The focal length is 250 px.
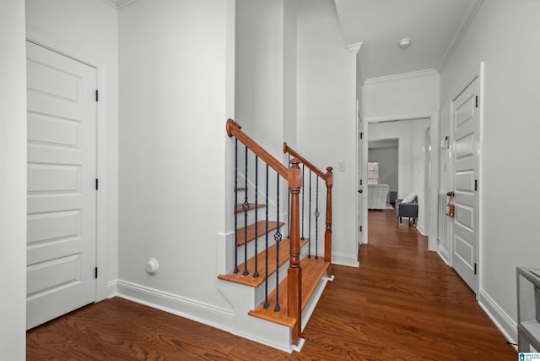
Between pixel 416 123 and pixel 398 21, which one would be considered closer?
pixel 398 21

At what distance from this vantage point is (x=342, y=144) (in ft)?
9.64

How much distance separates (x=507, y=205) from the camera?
1.69 m

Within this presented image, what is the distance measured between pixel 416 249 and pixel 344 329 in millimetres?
2469

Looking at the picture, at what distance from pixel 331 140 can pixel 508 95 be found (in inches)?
62.3

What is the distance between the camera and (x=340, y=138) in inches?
116

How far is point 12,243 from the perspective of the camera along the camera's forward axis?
0.99 m

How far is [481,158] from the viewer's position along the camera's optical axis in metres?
2.06

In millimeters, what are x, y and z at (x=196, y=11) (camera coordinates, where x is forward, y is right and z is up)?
(1724, -517, 1182)

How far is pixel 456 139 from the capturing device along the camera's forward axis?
9.03 ft

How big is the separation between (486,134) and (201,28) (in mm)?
2361

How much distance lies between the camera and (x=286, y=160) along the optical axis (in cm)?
253

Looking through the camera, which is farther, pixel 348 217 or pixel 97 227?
pixel 348 217

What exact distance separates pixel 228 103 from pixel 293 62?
5.00 feet

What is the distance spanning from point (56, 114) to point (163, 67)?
81 centimetres

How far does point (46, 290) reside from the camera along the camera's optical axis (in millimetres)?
1720

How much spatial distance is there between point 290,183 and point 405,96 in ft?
10.1

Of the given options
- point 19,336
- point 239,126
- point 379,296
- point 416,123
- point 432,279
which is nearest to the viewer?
point 19,336

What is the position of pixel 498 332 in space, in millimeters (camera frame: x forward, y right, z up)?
(1643, 1523, -1014)

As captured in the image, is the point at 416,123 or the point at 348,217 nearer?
the point at 348,217

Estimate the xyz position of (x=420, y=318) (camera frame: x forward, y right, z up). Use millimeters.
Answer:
(1786, 1093, -998)

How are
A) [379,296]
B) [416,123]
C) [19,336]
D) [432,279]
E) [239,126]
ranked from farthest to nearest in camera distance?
[416,123], [432,279], [379,296], [239,126], [19,336]

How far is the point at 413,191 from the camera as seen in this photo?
259 inches
